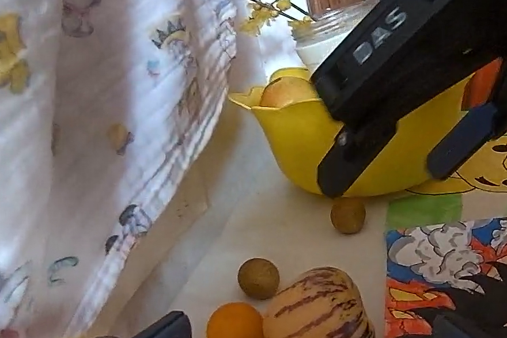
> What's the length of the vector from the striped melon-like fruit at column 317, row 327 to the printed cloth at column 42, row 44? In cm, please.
16.6
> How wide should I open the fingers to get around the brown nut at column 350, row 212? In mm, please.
27
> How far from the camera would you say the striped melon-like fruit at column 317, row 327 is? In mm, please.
183
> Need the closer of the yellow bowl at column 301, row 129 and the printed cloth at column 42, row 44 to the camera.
printed cloth
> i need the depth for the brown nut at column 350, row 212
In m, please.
0.318
